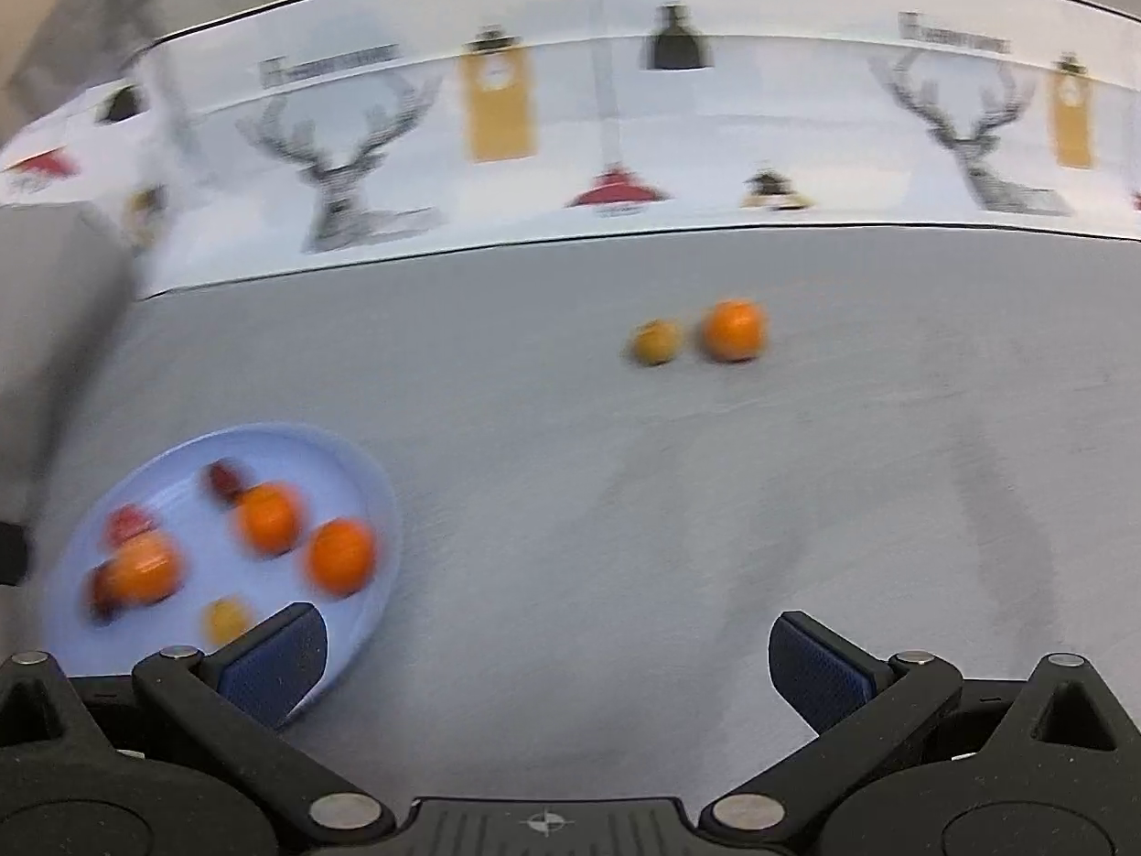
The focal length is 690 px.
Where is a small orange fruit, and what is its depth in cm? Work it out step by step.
Location: (267, 514)
Endpoints: (269, 482), (269, 556)
Span in the image = 556 - 482 = 74 px
True span ≈ 3.7 cm
Depth = focal length × true span / span in the image = 690 × 3.7 / 74 = 34.5 cm
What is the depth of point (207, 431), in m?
0.407
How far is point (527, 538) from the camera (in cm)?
32.7
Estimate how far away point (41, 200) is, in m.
0.419
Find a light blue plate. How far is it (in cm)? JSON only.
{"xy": [333, 477], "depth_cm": 34.6}
